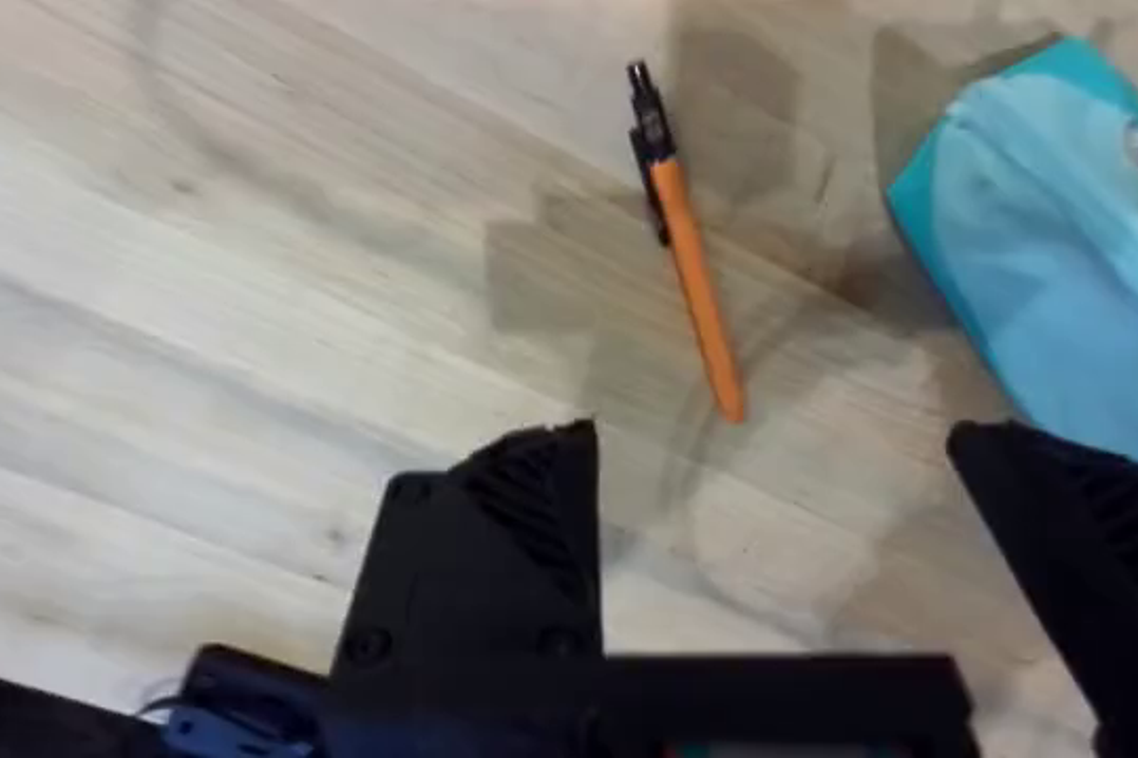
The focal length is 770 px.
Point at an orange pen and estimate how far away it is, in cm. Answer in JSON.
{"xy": [653, 138], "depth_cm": 26.5}
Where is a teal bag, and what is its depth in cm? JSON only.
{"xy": [1094, 250], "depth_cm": 21.2}
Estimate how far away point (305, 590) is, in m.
0.360
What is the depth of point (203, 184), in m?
0.275
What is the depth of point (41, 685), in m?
0.382
